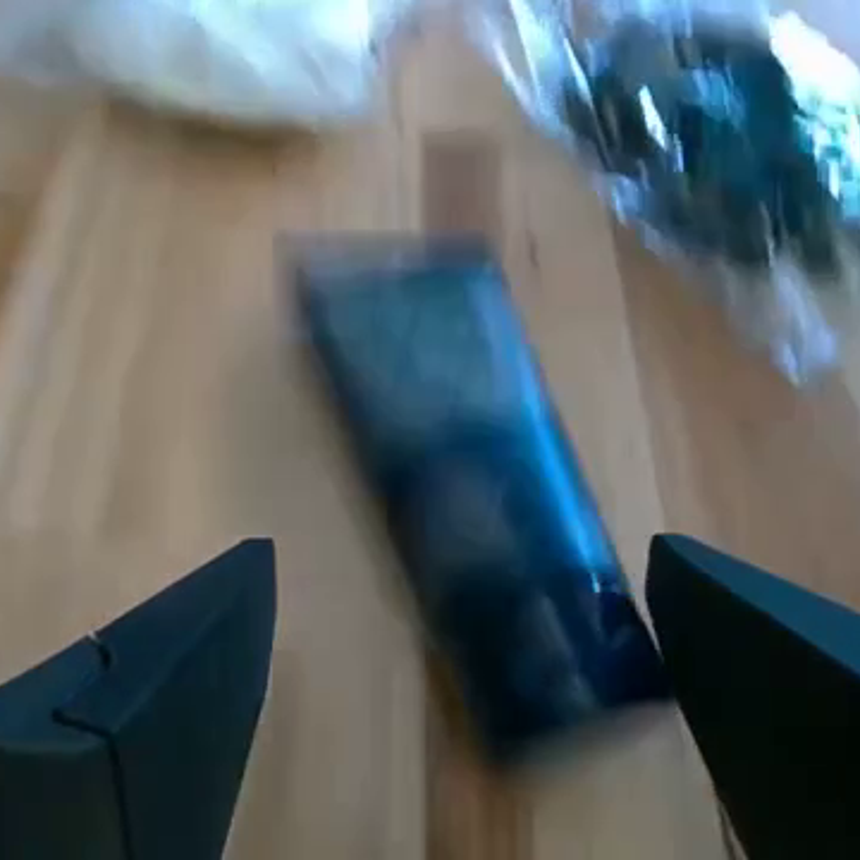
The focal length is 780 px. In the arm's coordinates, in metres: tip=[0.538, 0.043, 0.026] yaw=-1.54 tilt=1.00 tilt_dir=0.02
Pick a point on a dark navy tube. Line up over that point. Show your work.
Dark navy tube: at (476, 488)
Going straight down, the gripper lands at: (476, 564)
Error right in the picture ~ 0.000 m
Error up in the picture ~ 0.013 m
Picture right, in the arm's axes = (cos(yaw), sin(yaw)) = (cos(-1.54), sin(-1.54)) = (0.031, -1.000)
Picture up, in the arm's axes = (-sin(yaw), cos(yaw)) = (1.000, 0.031)
Move = error right * picture right + error up * picture up = 0.000 * (0.031, -1.000) + 0.013 * (1.000, 0.031) = (0.013, 0.000) m
New position = tip + move = (0.538, 0.043) + (0.013, 0.000) = (0.551, 0.043) m
Length of the move = sqrt(0.013**2 + 0.000**2) = 0.013 m
Lined up already (within 0.02 m)? 0.013 < 0.02, so yes
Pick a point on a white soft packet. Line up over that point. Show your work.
White soft packet: at (161, 48)
Going straight down, the gripper lands at: (476, 564)
Error right in the picture ~ -0.066 m
Error up in the picture ~ 0.126 m
Picture right, in the arm's axes = (cos(yaw), sin(yaw)) = (cos(-1.54), sin(-1.54)) = (0.031, -1.000)
Picture up, in the arm's axes = (-sin(yaw), cos(yaw)) = (1.000, 0.031)
Move = error right * picture right + error up * picture up = -0.066 * (0.031, -1.000) + 0.126 * (1.000, 0.031) = (0.124, 0.070) m
New position = tip + move = (0.538, 0.043) + (0.124, 0.070) = (0.662, 0.113) m
Length of the move = sqrt(0.124**2 + 0.070**2) = 0.142 m
Lined up already (within 0.02 m)? 0.142 >= 0.02, so no
